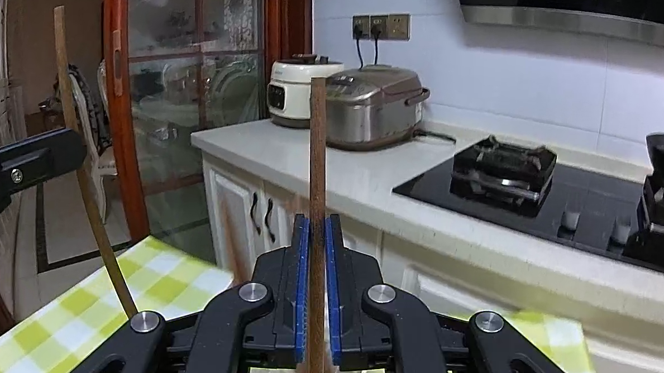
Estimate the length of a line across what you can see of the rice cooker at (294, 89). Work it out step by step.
Real size: about 28.0 cm
Edge pixels: (274, 122), (316, 55)
Size in pixels = sqrt((316 - 274)^2 + (122 - 55)^2) = 79 px
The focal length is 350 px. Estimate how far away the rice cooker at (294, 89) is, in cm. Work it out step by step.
Distance = focal length * real size / size in pixels = 350 * 28.0 / 79 = 124.1 cm
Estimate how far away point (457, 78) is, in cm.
105.0
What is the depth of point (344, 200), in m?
0.66
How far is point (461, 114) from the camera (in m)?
1.06
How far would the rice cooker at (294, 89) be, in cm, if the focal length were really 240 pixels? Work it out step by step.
Distance = focal length * real size / size in pixels = 240 * 28.0 / 79 = 85.1 cm
